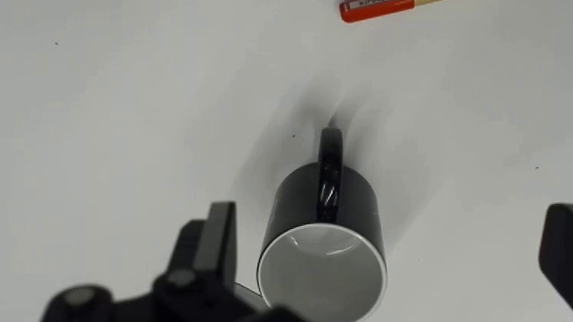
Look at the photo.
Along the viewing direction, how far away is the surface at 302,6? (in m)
around 0.389 m
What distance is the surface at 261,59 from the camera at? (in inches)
around 16.0 in
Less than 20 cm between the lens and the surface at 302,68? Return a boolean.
false
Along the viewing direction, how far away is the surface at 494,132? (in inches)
around 16.0 in
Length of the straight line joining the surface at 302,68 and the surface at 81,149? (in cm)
around 18.8 cm
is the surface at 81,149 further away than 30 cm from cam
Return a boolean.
true
